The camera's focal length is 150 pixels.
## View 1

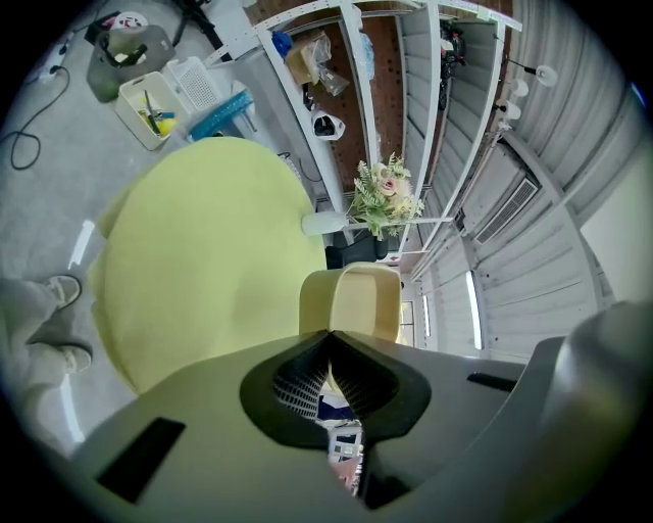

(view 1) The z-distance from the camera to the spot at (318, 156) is 112.2 centimetres.
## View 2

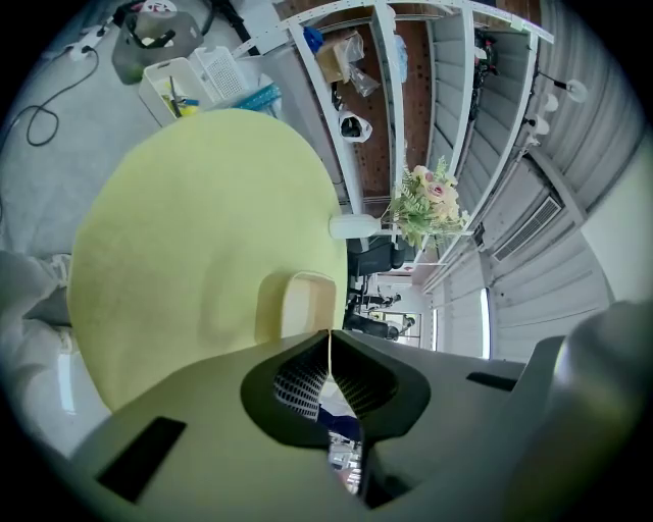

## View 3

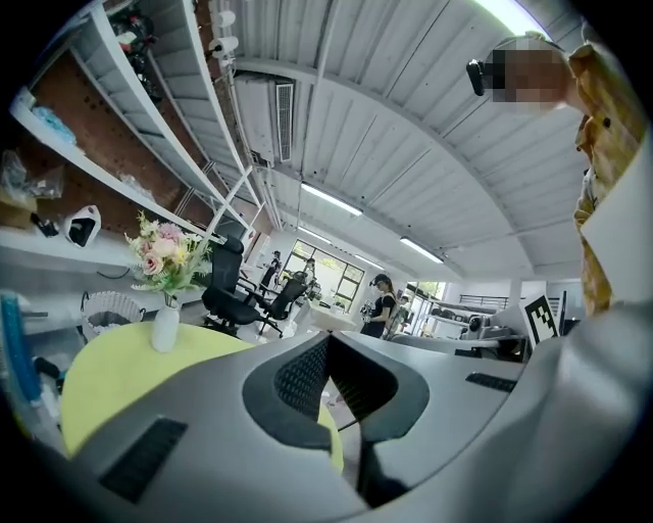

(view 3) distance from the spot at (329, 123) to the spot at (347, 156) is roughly 61.3 centimetres
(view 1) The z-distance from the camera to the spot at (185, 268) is 14.0 centimetres.
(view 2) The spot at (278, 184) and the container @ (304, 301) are 20.8 centimetres apart.
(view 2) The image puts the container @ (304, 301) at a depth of 28.9 centimetres.
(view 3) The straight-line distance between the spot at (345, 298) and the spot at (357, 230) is 216.8 centimetres.
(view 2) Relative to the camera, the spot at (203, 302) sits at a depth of 11.4 centimetres.
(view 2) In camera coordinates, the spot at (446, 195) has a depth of 22.9 centimetres.
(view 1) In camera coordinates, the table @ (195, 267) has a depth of 15.3 centimetres.
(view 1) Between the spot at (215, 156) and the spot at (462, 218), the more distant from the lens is the spot at (462, 218).
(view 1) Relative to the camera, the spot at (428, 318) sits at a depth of 419.4 centimetres.
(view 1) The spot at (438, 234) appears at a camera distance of 323.0 centimetres.
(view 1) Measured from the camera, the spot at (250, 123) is 83.3 centimetres away.
